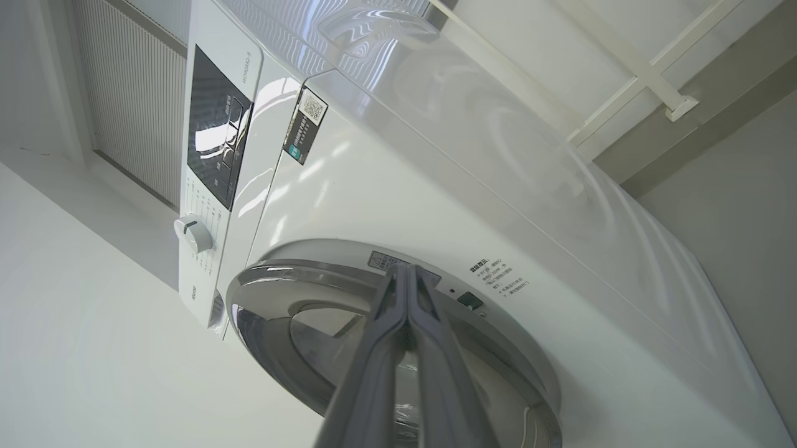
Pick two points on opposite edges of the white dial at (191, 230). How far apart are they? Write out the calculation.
Actual size ≈ 5.2 cm
Endpoints: (181, 217), (205, 249)
Size in the image = √((205 − 181)² + (249 − 217)²) = 40 px
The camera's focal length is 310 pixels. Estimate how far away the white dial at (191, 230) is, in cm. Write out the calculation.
Depth = focal length × actual size ÷ size in the image = 310 × 5.2 ÷ 40 = 40.3 cm
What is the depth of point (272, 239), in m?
0.361
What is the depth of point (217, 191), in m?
0.362
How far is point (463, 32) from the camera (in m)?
0.925
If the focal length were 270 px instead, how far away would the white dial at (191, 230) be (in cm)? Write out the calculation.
Depth = focal length × actual size ÷ size in the image = 270 × 5.2 ÷ 40 = 35.1 cm
